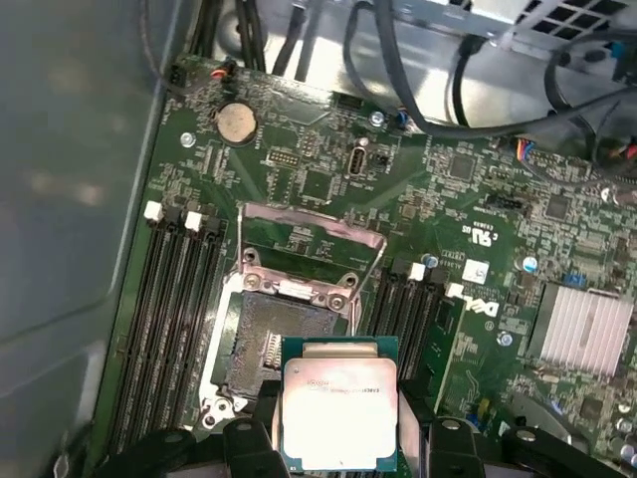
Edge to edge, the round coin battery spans 21 mm.
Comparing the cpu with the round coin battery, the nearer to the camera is the cpu.
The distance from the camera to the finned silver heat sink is 214 mm.
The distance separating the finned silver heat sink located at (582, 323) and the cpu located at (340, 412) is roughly 154 mm.
